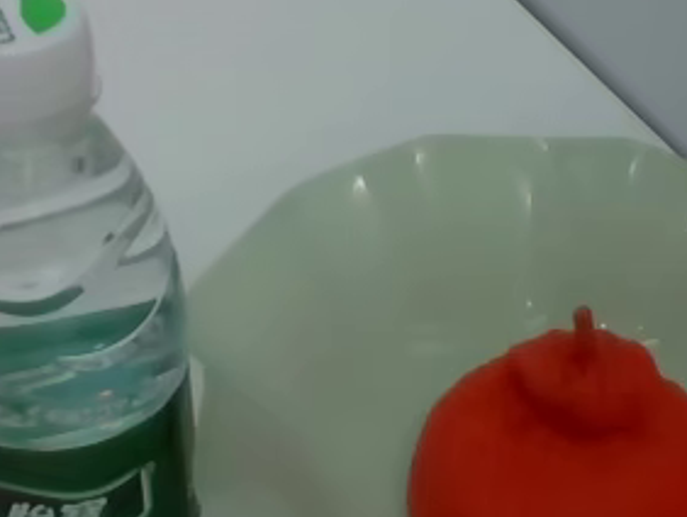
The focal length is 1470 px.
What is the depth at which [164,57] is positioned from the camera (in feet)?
2.13

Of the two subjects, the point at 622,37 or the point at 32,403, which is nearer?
the point at 32,403

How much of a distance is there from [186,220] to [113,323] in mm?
222

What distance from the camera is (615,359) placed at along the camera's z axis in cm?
38.6

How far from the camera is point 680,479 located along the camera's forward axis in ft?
1.25

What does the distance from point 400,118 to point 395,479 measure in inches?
8.31

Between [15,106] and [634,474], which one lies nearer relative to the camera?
[15,106]

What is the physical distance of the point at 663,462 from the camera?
15.01 inches

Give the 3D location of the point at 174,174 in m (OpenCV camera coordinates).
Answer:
(-0.065, -0.032, 0.581)

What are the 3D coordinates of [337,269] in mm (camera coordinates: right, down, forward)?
(-2, 4, 475)

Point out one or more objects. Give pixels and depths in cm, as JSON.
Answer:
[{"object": "orange", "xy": [571, 479], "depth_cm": 38.1}, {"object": "bottle", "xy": [57, 335], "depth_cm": 33.4}]

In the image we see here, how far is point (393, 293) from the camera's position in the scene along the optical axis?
0.49 meters

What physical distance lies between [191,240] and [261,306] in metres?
0.11

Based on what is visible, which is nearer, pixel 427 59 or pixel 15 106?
pixel 15 106

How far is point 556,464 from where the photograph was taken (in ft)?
1.26

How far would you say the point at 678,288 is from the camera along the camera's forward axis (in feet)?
1.59

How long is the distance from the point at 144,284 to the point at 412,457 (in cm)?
10.8

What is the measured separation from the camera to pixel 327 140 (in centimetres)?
60.0
